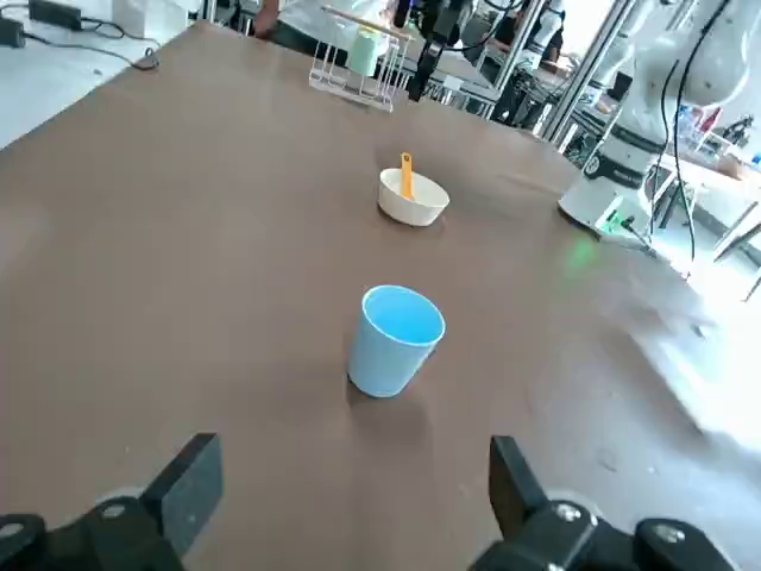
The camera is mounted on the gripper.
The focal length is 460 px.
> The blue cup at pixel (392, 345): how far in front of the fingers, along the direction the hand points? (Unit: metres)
The blue cup at pixel (392, 345): 0.216 metres.
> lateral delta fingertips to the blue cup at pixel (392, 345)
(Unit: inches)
0.5 inches right to line up with the blue cup at pixel (392, 345).
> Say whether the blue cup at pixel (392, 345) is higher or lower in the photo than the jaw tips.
The blue cup at pixel (392, 345) is higher in the photo.
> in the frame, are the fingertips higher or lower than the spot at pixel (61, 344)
In the frame, the fingertips appear lower than the spot at pixel (61, 344).
